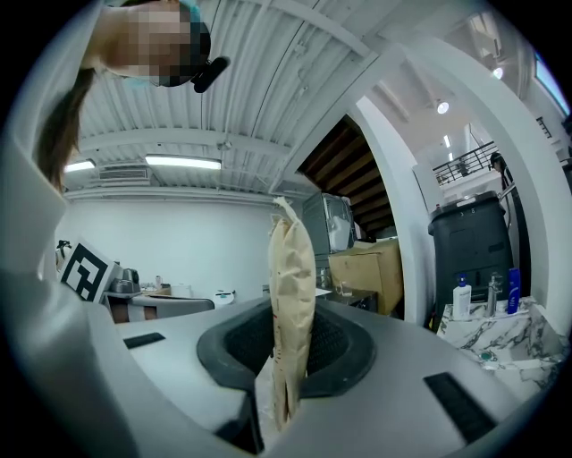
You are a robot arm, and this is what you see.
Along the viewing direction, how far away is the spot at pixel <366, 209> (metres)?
2.492
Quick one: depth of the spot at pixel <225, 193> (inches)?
105.0
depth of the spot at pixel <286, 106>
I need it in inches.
53.0
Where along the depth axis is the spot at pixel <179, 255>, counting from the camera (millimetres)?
2327
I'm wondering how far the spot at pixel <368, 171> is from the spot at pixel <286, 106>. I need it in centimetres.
157.7
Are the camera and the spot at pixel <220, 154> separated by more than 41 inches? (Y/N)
Y
